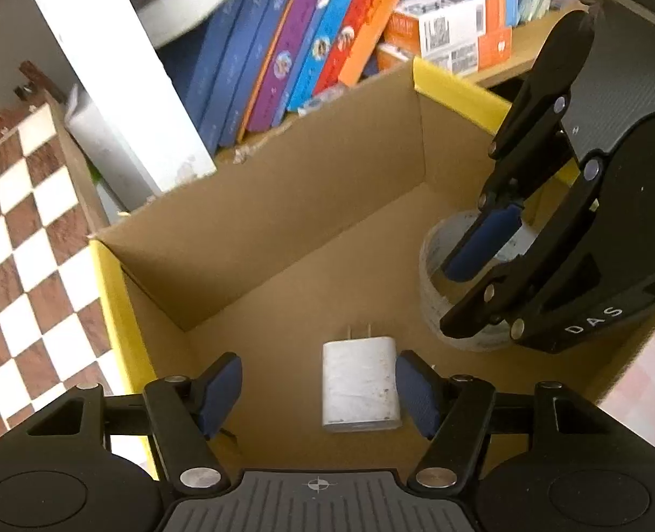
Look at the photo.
Input: please estimate depth for the surface at 146,142
[A] 12.2 inches [B] 8.5 inches
Output: [B]
Input: please estimate depth for the surface at 498,77
[A] 9.8 inches [B] 6.8 inches [C] 14.0 inches
Output: [C]
Input: please estimate depth for the cardboard box seen at 265,193
[A] 17.1 inches [B] 9.9 inches
Output: [B]
Input: please estimate depth for the white plug charger seen at 361,387
[A] 18.4 inches [B] 8.5 inches
Output: [B]
Input: please estimate depth for the brown-and-white chessboard seen at 12,247
[A] 8.1 inches [B] 3.8 inches
Output: [A]
Input: please estimate depth for the surface at 171,44
[A] 19.9 inches [B] 2.9 inches [C] 10.5 inches [D] 5.6 inches
Output: [C]
